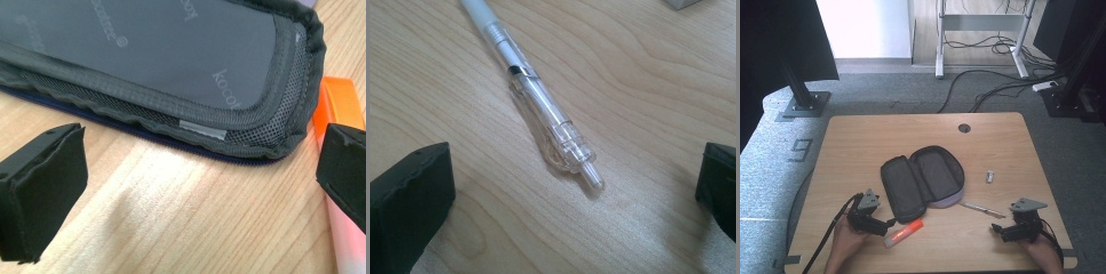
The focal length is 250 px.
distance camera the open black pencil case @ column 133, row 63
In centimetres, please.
14.1cm
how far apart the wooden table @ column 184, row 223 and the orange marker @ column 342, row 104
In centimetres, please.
10.7cm
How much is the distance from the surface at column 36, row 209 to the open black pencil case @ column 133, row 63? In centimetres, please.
9.8cm
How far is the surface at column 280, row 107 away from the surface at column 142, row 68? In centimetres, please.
7.9cm
